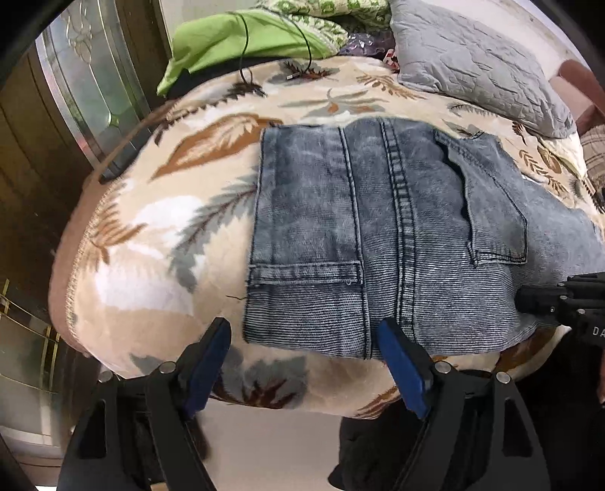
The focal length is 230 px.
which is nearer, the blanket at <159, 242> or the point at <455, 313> Closer: the point at <455, 313>
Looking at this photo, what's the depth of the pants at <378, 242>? About 13.1 centimetres from the camera.
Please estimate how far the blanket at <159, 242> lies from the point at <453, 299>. Straight line: 22.1 centimetres.
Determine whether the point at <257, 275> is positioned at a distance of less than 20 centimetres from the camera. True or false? true
